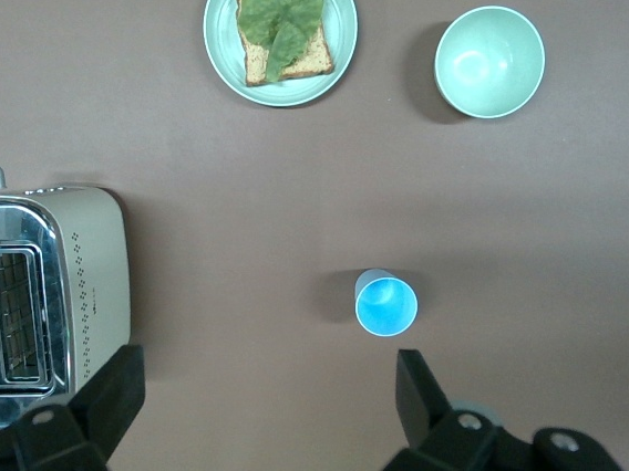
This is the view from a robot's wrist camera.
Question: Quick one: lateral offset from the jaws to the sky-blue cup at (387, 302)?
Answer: The off-center distance of the sky-blue cup at (387, 302) from the gripper centerline is 0.132 metres to the right.

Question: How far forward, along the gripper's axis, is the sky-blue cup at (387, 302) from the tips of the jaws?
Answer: Projected onto the approach axis, the distance from the fingertips to the sky-blue cup at (387, 302) comes to 0.418 metres.

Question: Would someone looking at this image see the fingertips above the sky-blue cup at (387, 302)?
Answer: No.

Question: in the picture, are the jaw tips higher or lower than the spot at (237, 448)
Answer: The jaw tips are higher in the picture.

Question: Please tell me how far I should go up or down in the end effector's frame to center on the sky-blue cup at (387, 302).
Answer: The gripper's vertical error to the sky-blue cup at (387, 302), expressed in its own frame, is 0.101 metres down.

